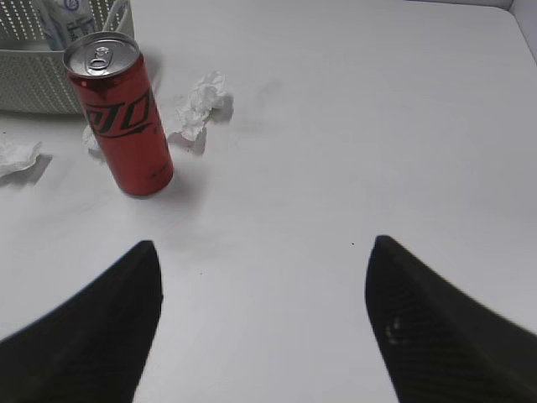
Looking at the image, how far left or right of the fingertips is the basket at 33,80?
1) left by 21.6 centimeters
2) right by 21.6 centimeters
1)
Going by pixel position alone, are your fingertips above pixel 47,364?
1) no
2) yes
2)
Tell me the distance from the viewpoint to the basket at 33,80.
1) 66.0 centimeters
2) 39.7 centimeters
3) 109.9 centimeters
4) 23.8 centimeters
2)
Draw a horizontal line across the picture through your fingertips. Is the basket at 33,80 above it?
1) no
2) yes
2)
